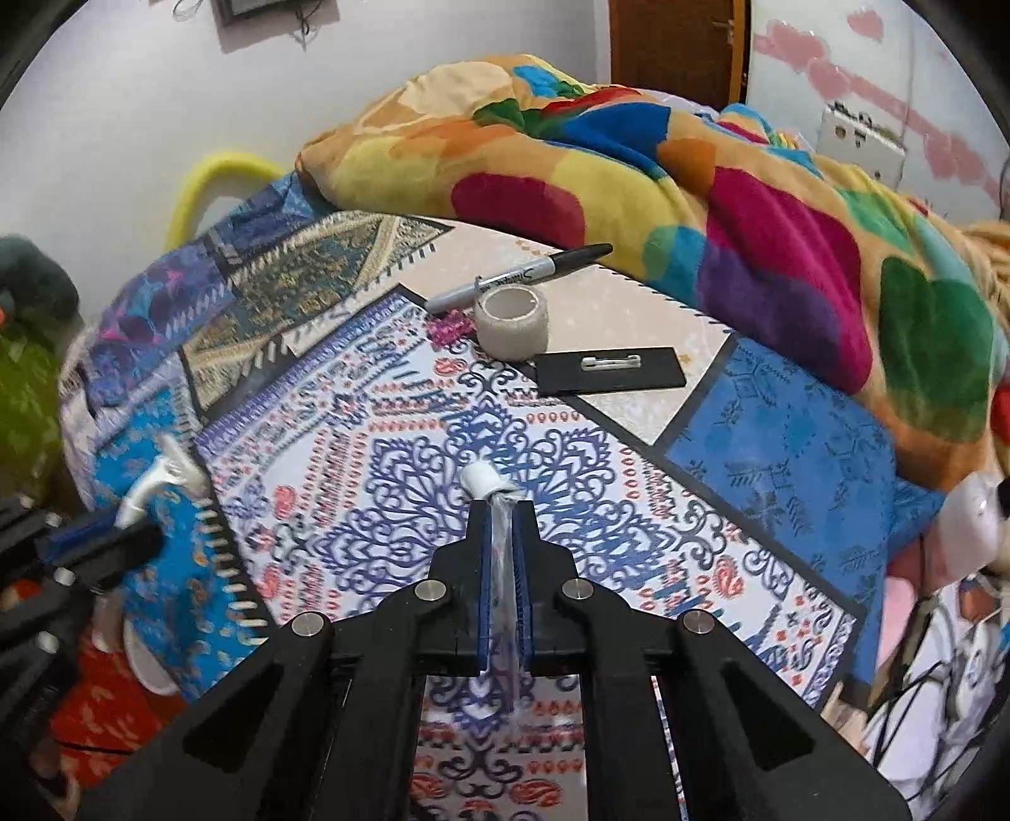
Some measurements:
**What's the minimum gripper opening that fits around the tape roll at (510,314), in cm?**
3.5 cm

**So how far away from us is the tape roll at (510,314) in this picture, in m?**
0.190 m

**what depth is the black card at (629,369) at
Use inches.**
7.2 in

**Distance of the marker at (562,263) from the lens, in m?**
0.230 m

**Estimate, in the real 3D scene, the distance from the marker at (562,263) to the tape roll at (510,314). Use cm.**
7.0 cm

